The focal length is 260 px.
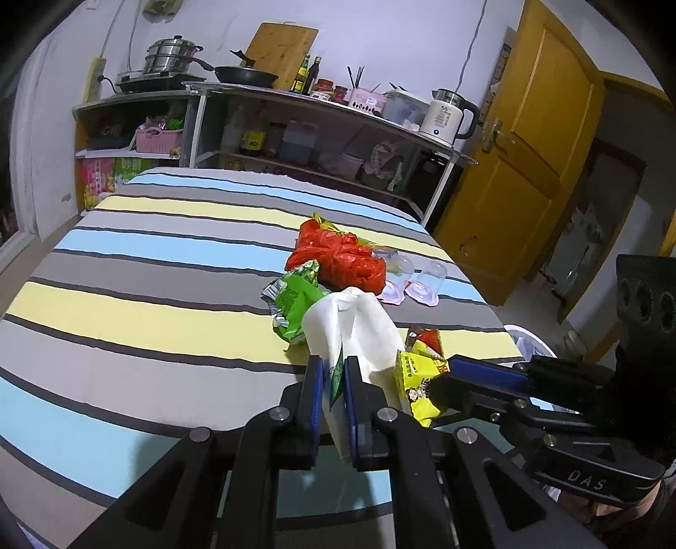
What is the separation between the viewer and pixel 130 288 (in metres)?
0.17

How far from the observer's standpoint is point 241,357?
0.17 metres

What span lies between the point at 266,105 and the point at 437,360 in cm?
128.7

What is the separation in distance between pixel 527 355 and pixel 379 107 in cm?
103.9

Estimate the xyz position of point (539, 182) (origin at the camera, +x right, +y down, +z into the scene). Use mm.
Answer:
(1100, -606, 975)

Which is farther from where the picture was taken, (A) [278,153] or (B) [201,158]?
(A) [278,153]

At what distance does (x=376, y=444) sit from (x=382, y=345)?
7.6 centimetres

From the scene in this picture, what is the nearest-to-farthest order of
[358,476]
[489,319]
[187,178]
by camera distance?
[358,476]
[489,319]
[187,178]

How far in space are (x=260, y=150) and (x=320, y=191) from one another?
86.5cm

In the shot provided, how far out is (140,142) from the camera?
681 millimetres

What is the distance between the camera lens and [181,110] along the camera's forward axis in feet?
2.23

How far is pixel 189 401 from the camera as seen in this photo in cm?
12.7

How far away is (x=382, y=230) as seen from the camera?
0.42 m

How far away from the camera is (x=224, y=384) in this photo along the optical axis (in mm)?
145

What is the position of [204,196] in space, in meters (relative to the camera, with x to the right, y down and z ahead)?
(-0.194, -0.147, 0.330)

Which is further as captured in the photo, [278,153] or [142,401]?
[278,153]

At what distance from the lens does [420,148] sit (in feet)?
3.92
